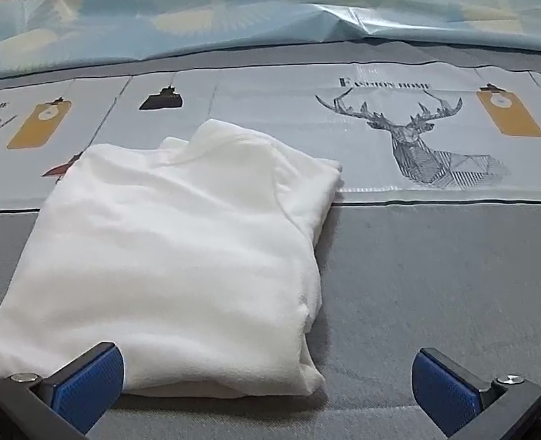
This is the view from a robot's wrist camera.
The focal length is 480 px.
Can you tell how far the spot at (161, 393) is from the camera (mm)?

277 millimetres

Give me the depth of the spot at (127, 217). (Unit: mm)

353 millimetres

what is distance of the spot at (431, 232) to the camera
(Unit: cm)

39.5 centimetres

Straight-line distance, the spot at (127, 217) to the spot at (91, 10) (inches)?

26.7 inches

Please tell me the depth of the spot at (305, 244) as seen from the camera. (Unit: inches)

12.3 inches

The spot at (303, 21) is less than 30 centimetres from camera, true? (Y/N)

N

